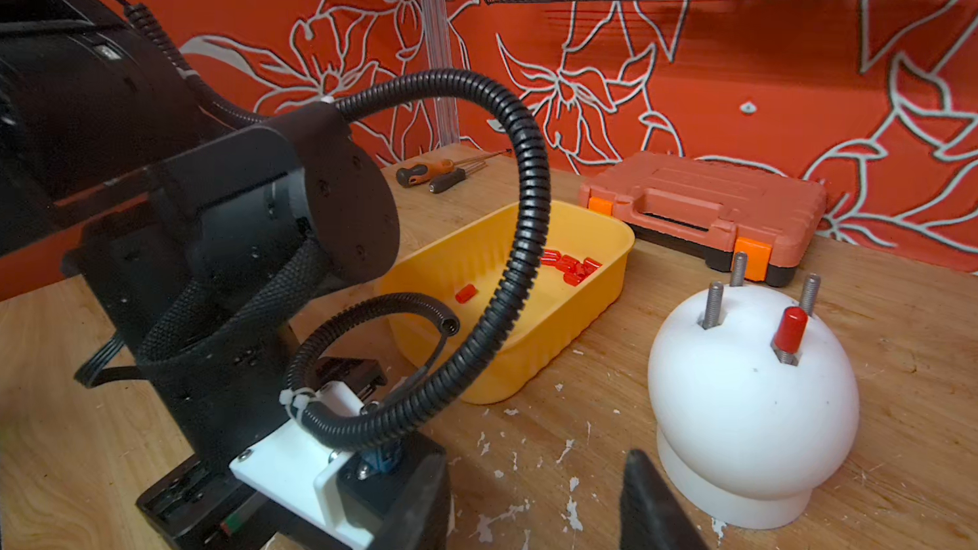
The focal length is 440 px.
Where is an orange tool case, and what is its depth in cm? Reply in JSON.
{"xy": [710, 209], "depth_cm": 51.8}
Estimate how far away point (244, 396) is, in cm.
20.1
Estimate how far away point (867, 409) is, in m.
0.339
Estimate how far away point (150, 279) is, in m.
0.178
